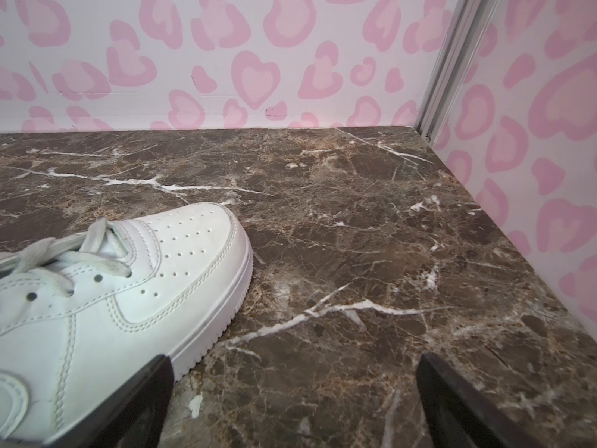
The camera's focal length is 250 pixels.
What's the additional depth of the point at (64, 35) compared with the point at (24, 272)? Use centimetres. Round it.
20 centimeters
What's the additional depth of the point at (256, 132) compared with the point at (504, 248)? Use centimetres. Round it.
13 centimeters
What's the additional depth of the point at (17, 212) compared with the point at (38, 245)? Use centimetres. Round it.
12 centimeters
Checking: how far is the point at (196, 331) from my camera right now? Use centimetres. Round it.
15 centimeters
Find the distance between the point at (64, 35) and the point at (38, 245). Use centimetres. Round it.
35 centimeters
